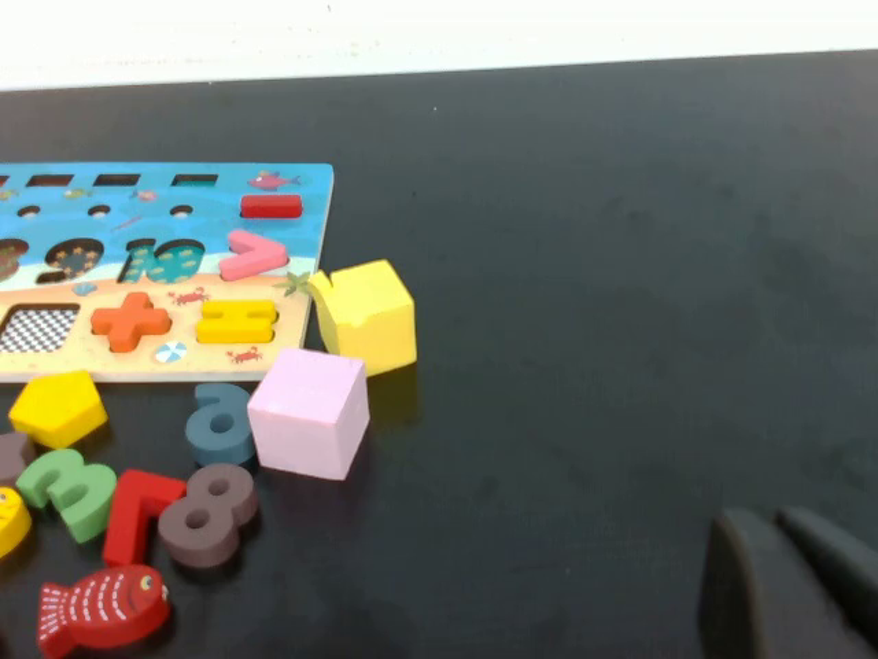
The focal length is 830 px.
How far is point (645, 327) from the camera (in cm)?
29.8
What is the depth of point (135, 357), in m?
0.277
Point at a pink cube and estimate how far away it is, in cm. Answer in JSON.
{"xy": [309, 404], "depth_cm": 23.4}
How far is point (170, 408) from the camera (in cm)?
26.4
